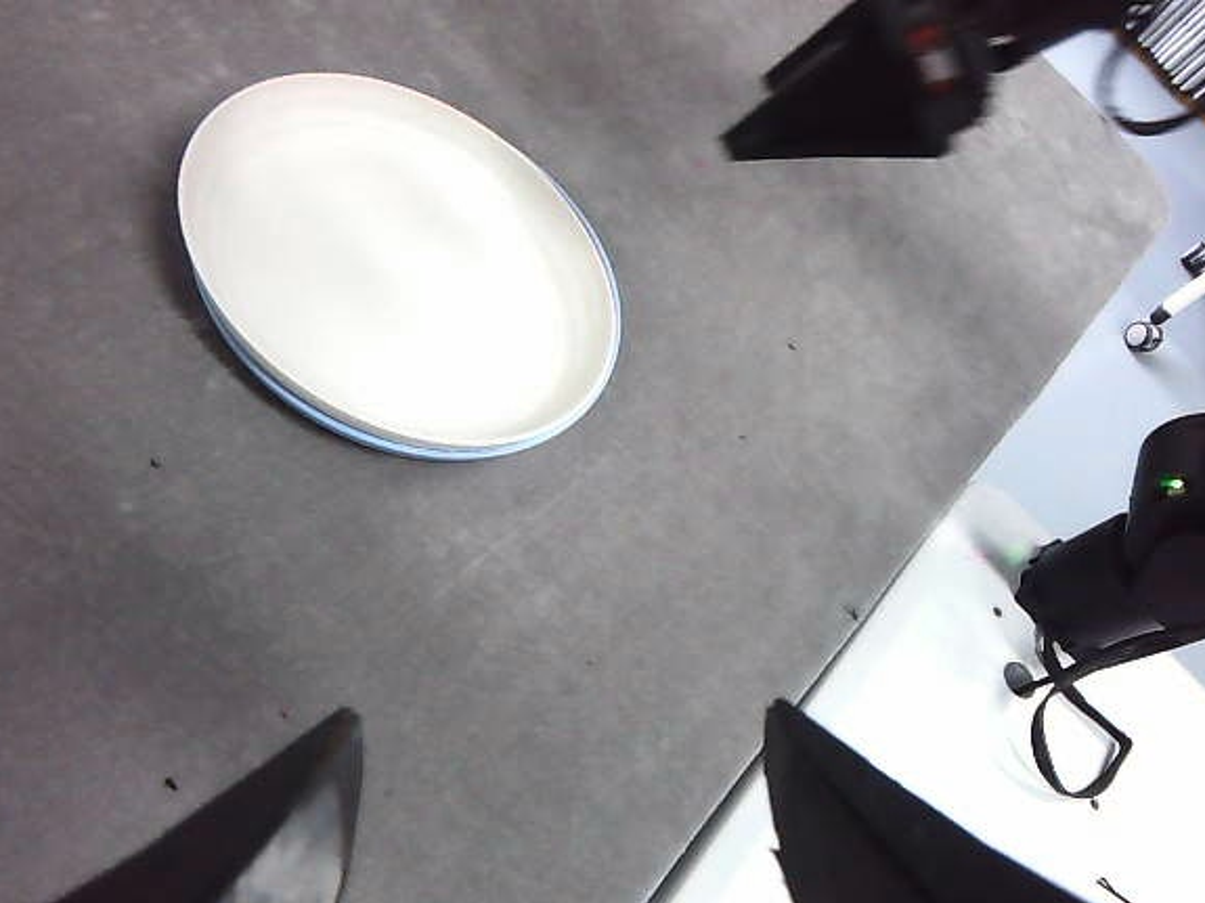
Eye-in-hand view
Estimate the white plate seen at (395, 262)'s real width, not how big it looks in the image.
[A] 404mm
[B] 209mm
B
